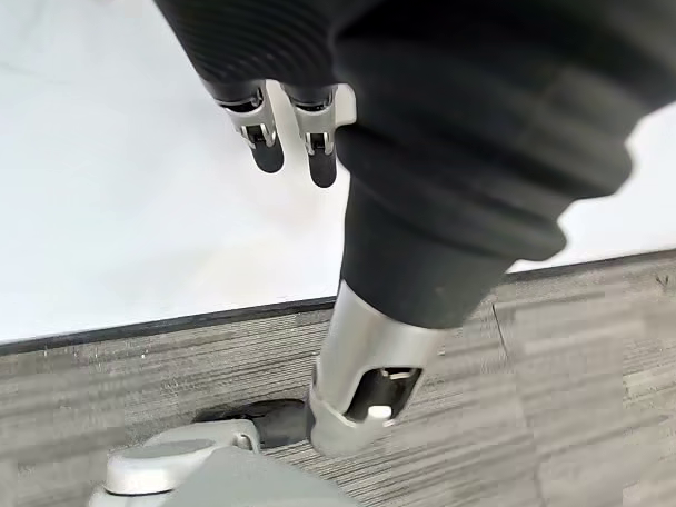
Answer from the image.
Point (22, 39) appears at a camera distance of 7.1 in.
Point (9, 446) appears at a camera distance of 18.3 in.
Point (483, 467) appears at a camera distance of 23.2 in.
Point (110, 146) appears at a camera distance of 8.6 in.
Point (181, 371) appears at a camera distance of 21.1 in.
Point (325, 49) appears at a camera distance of 3.2 in.
